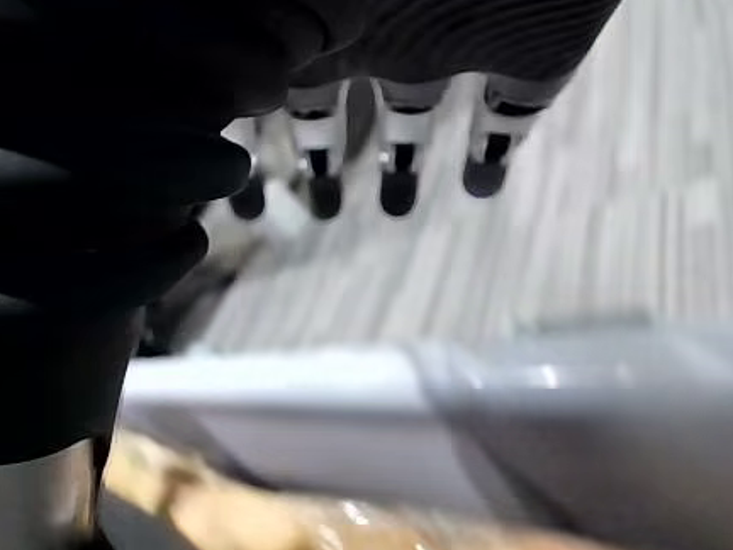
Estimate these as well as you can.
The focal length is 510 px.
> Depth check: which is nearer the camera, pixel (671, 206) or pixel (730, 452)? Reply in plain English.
Pixel (730, 452) sits closer.
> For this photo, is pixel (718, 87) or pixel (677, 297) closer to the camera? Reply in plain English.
Pixel (677, 297) is nearer.
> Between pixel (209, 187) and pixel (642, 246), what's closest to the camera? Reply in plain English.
Pixel (209, 187) sits closer.
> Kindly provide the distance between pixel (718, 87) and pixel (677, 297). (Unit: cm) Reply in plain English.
It's about 38.3 cm.
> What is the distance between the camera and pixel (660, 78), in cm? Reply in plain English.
Around 89.3 cm.
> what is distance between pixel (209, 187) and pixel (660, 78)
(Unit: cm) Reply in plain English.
102.5 cm
